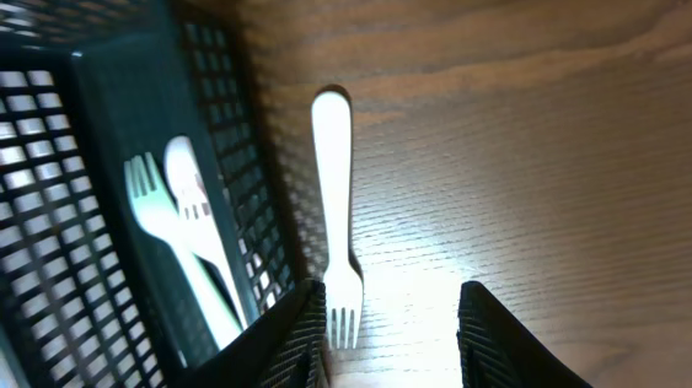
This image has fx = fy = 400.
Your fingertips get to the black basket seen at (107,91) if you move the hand 17 centimetres to the left, 1 centimetre up and 16 centimetres forward.
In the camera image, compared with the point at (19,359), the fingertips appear higher.
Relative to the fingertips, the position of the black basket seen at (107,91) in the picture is higher.
